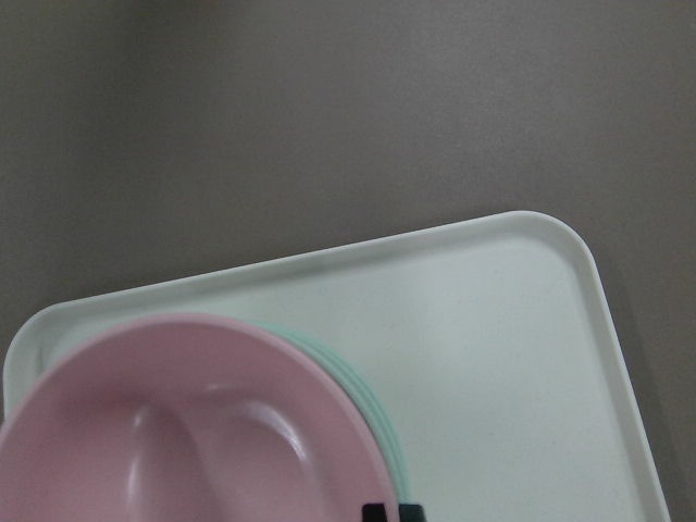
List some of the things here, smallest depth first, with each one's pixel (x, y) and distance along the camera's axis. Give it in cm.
1. white tray: [491, 347], 25.1 cm
2. light green bowl: [363, 398], 25.1 cm

